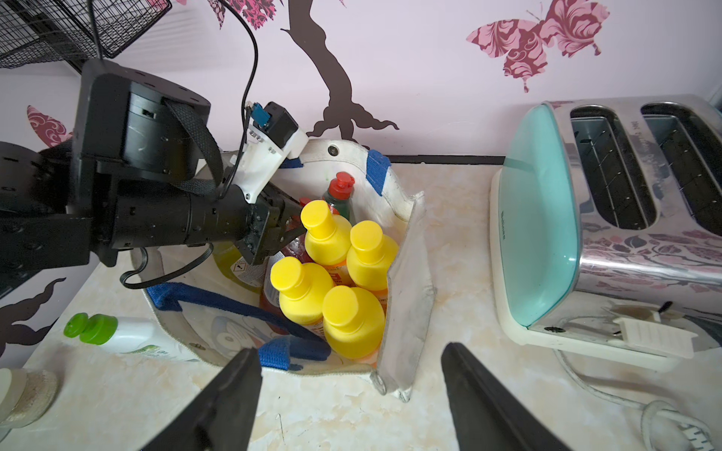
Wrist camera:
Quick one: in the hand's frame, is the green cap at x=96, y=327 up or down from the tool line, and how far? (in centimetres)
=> 15.2 down
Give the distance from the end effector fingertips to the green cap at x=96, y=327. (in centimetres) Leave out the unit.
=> 36.6
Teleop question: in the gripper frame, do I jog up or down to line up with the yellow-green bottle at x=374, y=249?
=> down
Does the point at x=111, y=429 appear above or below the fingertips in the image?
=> Below.
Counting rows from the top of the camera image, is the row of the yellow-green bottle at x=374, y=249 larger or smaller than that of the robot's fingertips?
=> Smaller.
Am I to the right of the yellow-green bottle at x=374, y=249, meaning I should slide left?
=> No.
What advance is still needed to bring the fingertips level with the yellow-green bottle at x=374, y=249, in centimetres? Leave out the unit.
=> 11.1
